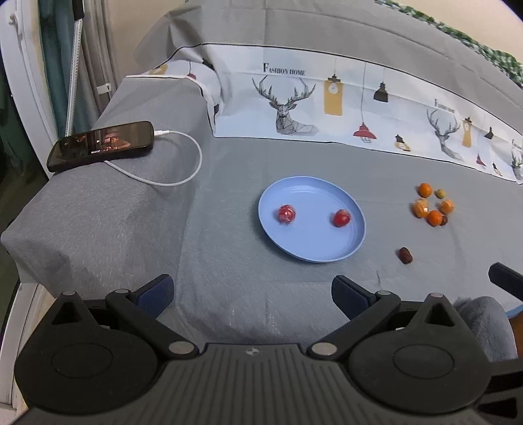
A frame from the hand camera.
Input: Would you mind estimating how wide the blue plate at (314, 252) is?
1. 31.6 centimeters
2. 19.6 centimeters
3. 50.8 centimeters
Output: 2
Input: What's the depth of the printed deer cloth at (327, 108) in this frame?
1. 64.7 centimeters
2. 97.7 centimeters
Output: 1
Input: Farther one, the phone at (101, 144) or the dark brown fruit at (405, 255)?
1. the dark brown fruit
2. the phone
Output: 1
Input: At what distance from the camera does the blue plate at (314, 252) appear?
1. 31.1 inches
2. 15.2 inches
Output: 2
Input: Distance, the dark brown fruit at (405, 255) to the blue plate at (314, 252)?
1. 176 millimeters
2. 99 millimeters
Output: 1
